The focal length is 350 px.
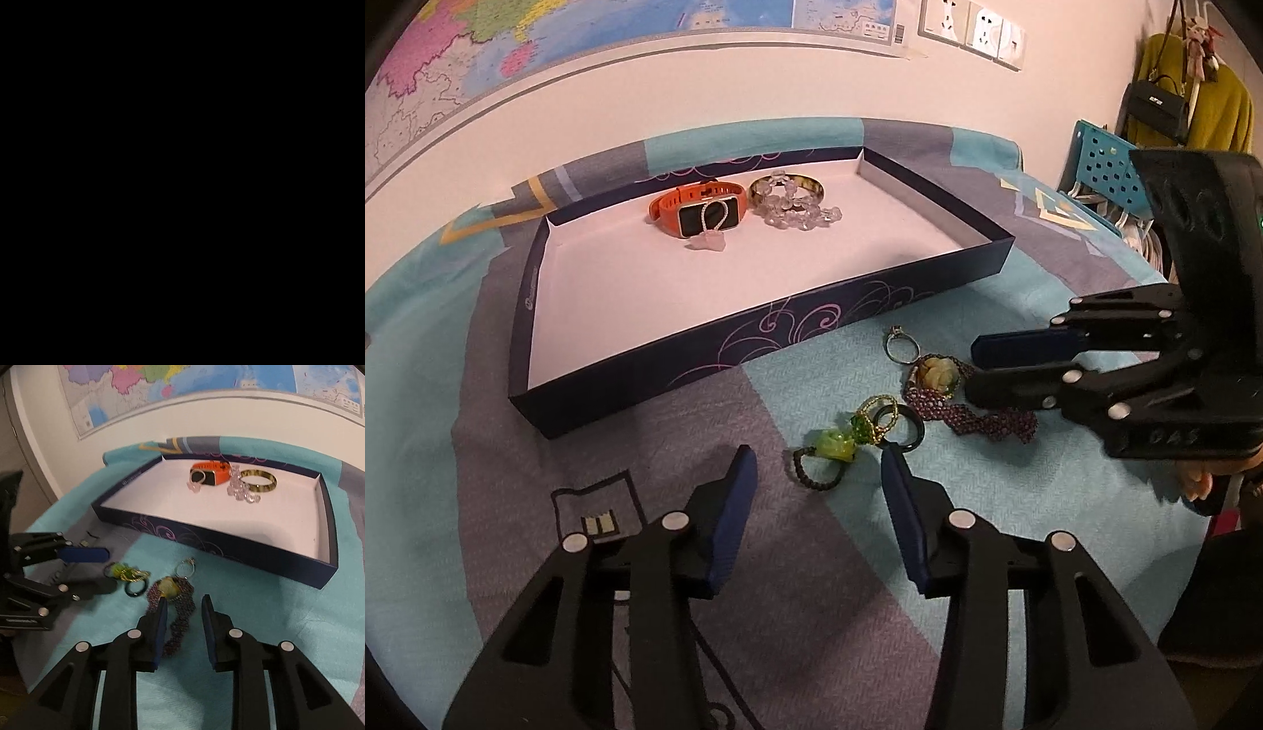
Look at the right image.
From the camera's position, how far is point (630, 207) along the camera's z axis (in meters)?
0.229

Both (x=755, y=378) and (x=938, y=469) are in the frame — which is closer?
(x=938, y=469)

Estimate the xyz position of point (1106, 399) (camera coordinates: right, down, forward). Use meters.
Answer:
(0.100, 0.012, 0.089)

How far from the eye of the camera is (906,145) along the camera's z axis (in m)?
0.396

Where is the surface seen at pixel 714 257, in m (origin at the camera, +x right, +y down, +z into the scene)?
(-0.062, -0.067, 0.206)

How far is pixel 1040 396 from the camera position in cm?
11.8

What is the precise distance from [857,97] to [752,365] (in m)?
0.378

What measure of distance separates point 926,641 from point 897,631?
0.45 inches

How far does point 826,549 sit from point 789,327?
0.093 meters

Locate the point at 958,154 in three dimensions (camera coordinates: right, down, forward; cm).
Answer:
(22.1, -32.5, 43.9)

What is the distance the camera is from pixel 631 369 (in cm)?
12.3

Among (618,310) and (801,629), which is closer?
(801,629)

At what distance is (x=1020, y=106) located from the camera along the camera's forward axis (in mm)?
434

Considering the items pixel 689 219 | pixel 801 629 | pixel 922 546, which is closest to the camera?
pixel 922 546

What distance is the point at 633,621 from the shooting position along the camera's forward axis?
0.045 metres

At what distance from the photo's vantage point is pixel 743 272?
0.197 m

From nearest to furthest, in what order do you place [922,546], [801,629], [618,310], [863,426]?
[922,546] < [801,629] < [863,426] < [618,310]

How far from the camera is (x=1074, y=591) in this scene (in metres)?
0.045

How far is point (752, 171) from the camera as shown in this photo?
0.869 ft

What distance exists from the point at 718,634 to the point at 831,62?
1.563ft

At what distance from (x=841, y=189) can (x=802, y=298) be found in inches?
7.55

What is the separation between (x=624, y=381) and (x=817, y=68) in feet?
1.253

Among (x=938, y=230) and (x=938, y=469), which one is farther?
(x=938, y=230)
